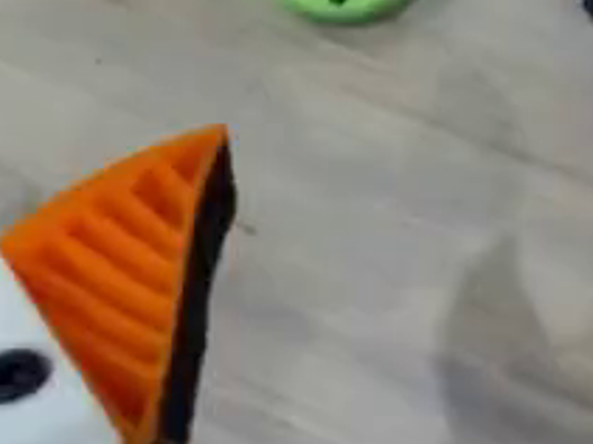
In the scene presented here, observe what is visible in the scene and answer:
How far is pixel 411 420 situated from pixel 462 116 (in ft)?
0.450

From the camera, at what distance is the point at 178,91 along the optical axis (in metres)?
0.505

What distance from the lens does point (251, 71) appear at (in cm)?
49.7

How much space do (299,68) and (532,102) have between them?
112 millimetres

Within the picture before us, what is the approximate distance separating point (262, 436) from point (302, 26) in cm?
18.9

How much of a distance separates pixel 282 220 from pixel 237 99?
62mm

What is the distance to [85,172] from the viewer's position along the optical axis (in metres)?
0.513

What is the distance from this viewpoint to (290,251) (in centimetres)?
48.5

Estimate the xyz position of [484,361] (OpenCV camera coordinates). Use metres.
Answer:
(0.083, 0.062, 0.458)

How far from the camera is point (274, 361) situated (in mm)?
483

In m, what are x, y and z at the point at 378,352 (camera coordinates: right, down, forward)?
(0.037, 0.058, 0.471)

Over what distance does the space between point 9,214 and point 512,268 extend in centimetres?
24.1

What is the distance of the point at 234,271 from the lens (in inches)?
19.34

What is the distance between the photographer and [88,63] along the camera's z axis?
51.9cm

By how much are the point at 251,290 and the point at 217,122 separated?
0.081 meters

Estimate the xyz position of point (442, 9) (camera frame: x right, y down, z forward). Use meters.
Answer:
(0.068, -0.100, 0.475)

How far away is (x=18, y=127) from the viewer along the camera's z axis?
52.5 cm

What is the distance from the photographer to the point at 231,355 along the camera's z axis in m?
0.488
